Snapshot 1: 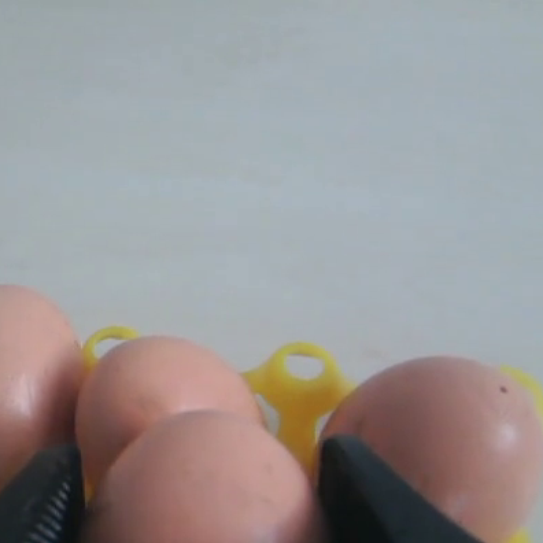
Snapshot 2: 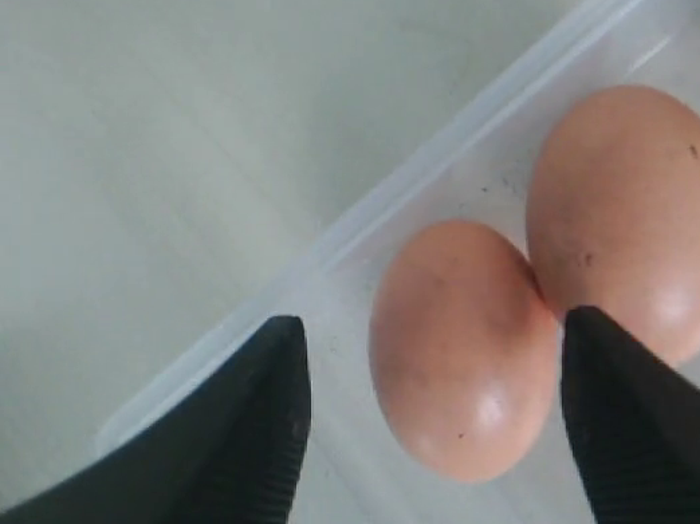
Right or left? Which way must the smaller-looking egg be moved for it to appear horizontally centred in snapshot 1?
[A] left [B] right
B
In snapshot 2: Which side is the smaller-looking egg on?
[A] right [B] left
A
